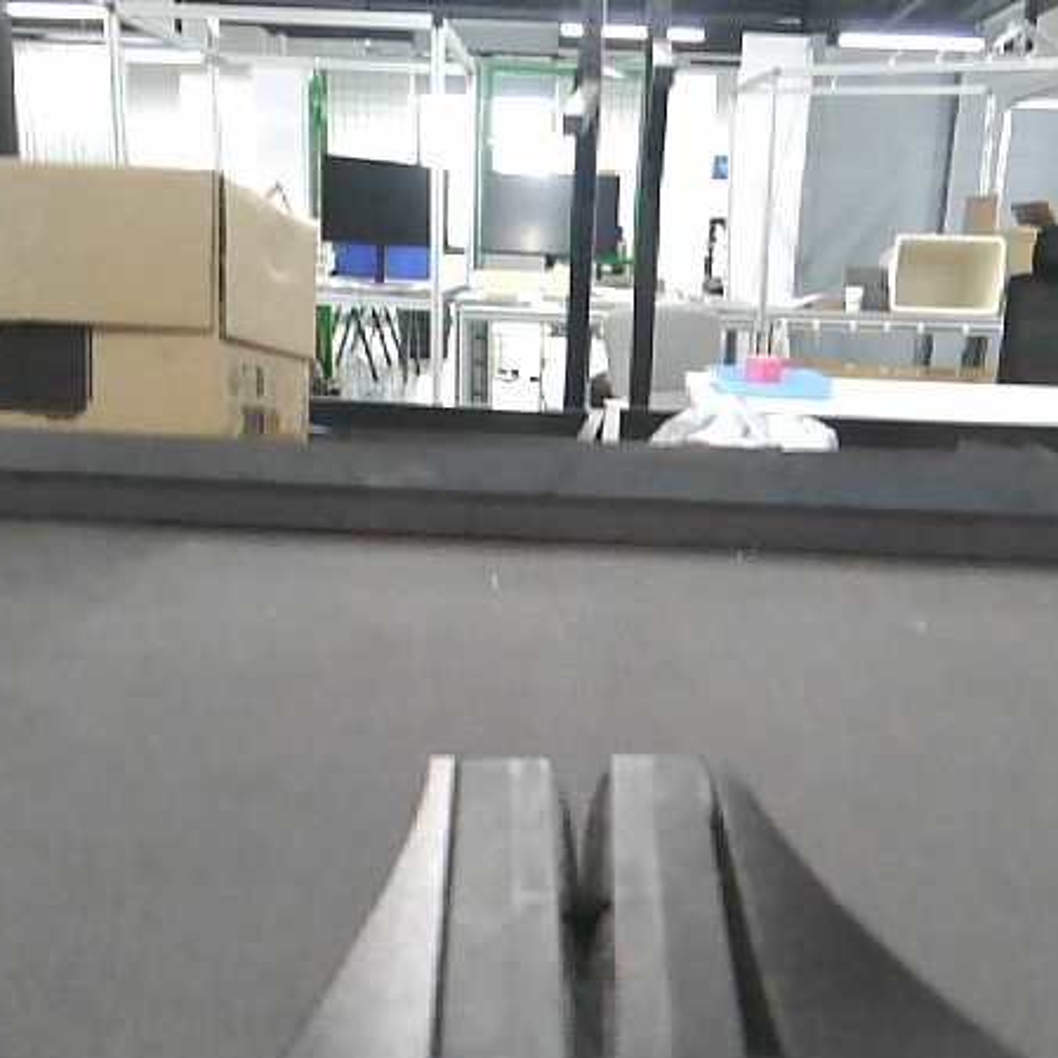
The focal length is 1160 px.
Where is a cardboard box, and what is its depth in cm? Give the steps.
Pixel: (156, 288)
Edges: (60, 425), (73, 166)
Span in the image = √((73 − 60)² + (425 − 166)²) = 259 px
True span ≈ 20.9 cm
Distance = focal length × true span / span in the image = 1160 × 20.9 / 259 = 93.6 cm
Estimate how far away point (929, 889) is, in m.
0.460
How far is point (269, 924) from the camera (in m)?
0.431
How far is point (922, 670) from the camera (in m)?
0.694
